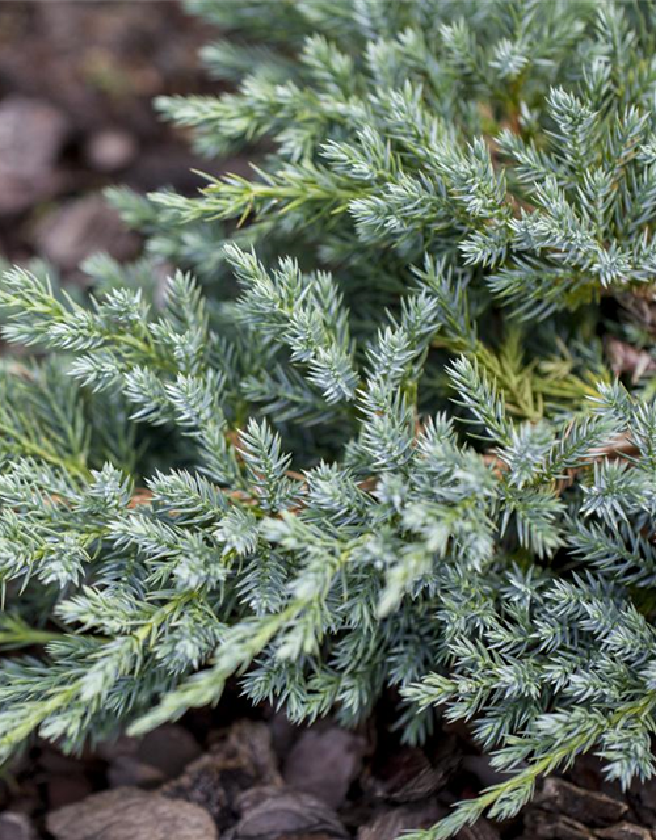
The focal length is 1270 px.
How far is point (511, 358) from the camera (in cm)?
34.4
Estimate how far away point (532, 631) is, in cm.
31.5
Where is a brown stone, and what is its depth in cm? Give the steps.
Location: (84, 232)
Edge pixels: (36, 235), (137, 236)
Size in pixels = sqrt((137 - 36)^2 + (236 - 235)^2) = 101 px
True size ≈ 3.7 cm
Distance = focal length * true size / size in pixels = 1270 * 3.7 / 101 = 46.5 cm
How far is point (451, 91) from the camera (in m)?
0.35
